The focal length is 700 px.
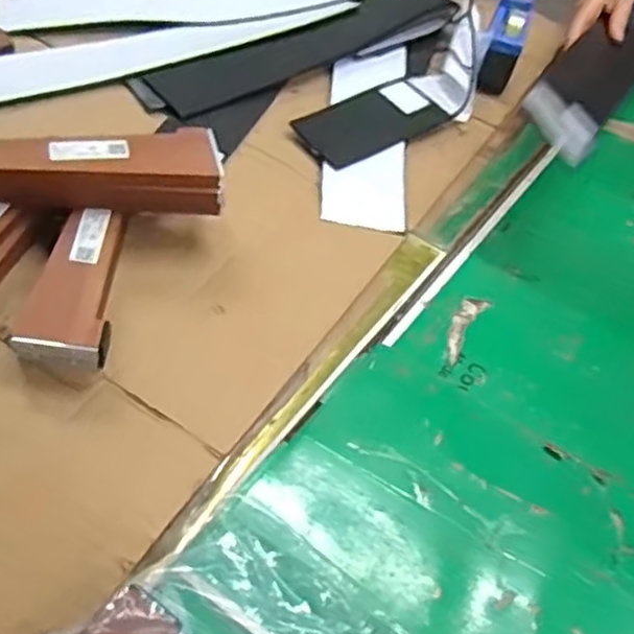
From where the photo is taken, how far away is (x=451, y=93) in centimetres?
100.8

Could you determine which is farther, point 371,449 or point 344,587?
point 371,449

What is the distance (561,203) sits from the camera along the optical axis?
3.095ft

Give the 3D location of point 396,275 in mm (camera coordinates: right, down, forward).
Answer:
(80, -40, 814)

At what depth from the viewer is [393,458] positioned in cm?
66.3

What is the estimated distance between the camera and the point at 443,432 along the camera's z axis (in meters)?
0.692

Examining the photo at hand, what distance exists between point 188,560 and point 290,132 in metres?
0.578

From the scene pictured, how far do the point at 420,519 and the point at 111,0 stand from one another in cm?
82.6

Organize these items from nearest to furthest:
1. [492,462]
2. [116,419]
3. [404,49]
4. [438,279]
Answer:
[116,419] → [492,462] → [438,279] → [404,49]

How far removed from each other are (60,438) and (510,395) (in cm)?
44.2

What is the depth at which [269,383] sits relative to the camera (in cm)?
68.7

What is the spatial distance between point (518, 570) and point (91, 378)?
0.414 m

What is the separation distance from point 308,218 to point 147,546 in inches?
17.34

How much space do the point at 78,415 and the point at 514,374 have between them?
43.9 centimetres

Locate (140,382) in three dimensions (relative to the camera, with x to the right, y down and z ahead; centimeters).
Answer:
(-17.0, 6.3, 64.8)

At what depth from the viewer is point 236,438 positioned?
25.15 inches

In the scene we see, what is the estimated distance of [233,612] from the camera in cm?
50.4

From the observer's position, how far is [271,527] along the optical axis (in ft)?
1.875

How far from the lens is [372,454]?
0.660 m

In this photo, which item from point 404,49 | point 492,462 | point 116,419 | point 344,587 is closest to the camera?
point 344,587

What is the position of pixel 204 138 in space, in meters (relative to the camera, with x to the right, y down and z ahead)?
(-0.123, -0.182, 0.753)

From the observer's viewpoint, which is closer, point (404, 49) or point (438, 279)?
point (438, 279)

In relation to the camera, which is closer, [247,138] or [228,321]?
[228,321]
